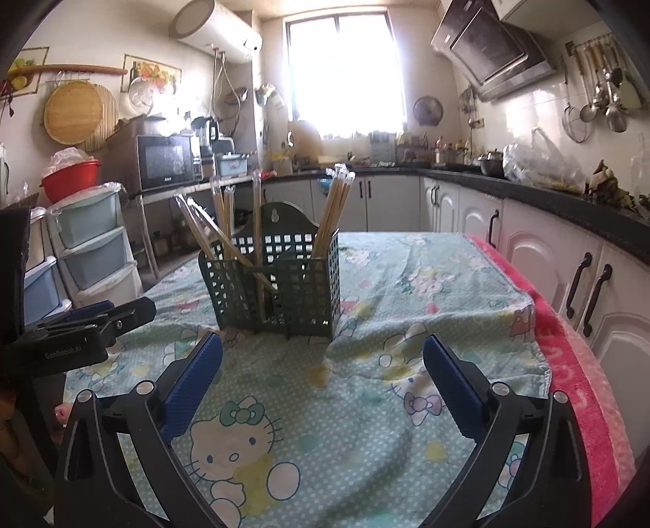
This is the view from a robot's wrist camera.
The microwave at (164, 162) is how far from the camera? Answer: 92.8 cm
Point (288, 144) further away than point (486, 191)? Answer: yes
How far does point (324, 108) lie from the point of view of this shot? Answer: 212.8 cm
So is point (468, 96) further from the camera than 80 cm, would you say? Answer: yes
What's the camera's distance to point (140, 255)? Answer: 101.5 cm
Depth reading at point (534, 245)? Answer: 41.4 cm
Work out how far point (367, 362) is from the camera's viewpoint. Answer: 25.6 cm
